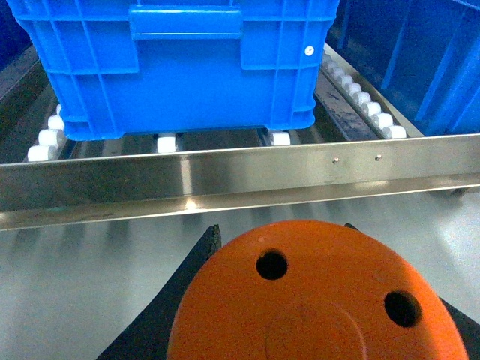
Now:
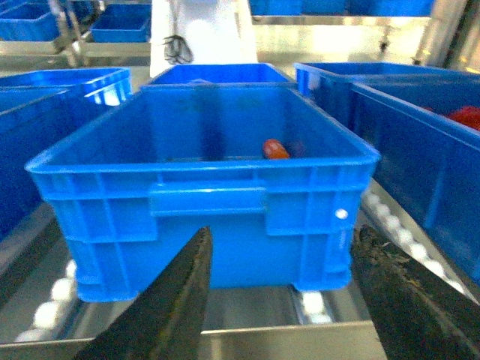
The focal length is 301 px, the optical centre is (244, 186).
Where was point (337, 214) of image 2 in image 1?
[305, 50]
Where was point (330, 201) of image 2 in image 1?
[299, 33]
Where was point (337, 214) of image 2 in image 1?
[305, 51]
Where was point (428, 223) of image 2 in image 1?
[385, 84]
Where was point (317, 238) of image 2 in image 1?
[287, 76]
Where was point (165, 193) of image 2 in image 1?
[145, 13]
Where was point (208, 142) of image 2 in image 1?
hidden
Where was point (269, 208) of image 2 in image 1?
[244, 37]
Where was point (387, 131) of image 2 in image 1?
[356, 0]
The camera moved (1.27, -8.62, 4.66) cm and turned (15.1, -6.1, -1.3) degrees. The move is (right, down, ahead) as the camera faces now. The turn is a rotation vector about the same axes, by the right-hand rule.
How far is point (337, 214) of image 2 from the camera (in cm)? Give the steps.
Match in image 1: (305, 50)
Lens distortion: small
Without the rotation = (305, 50) rotated by (-15.1, 6.1, 1.3) degrees = (335, 137)
Disparity in y = 137 - 214 = -77 px
Pixels from centre = 137 - 186 = -49 px
Depth = (focal length · move down - pixels from centre · move ahead) / disparity = (301 · (-8.62) - (-49) · 4.66) / (-77) = (-2594.62 - (-228.34)) / (-77) = -2366.28 / (-77) = 30.7 cm
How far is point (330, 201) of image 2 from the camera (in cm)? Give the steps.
Match in image 1: (299, 33)
Lens distortion: small
Without the rotation = (299, 33) rotated by (-15.1, 6.1, 1.3) degrees = (329, 122)
Disparity in y = 122 - 201 = -79 px
Pixels from centre = 122 - 186 = -64 px
Depth = (focal length · move down - pixels from centre · move ahead) / disparity = (301 · (-8.62) - (-64) · 4.66) / (-79) = (-2594.62 - (-298.24)) / (-79) = -2296.38 / (-79) = 29.1 cm
